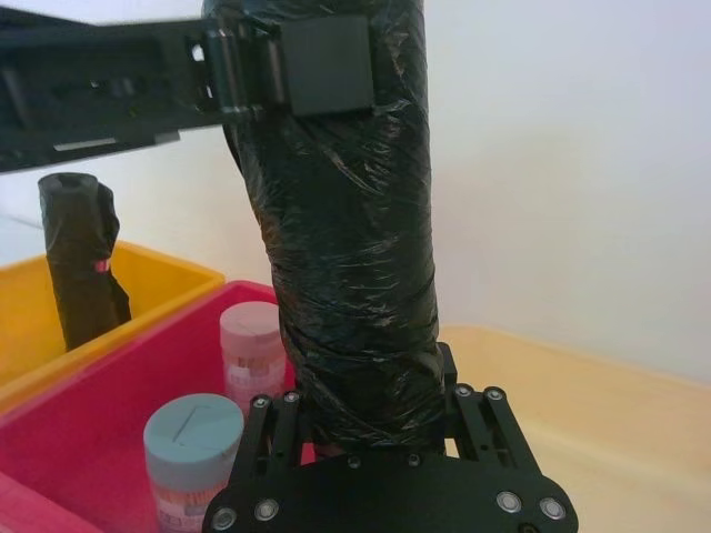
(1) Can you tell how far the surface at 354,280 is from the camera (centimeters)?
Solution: About 11.0 centimeters from the camera.
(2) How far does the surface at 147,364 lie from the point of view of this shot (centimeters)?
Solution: 31.4 centimeters.
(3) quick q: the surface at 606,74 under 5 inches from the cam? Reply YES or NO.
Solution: NO
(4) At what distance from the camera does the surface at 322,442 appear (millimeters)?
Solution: It's roughly 140 millimeters from the lens.
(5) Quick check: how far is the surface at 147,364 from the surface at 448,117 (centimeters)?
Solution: ~31.3 centimeters
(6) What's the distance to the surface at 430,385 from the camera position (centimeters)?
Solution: Roughly 13.1 centimeters.
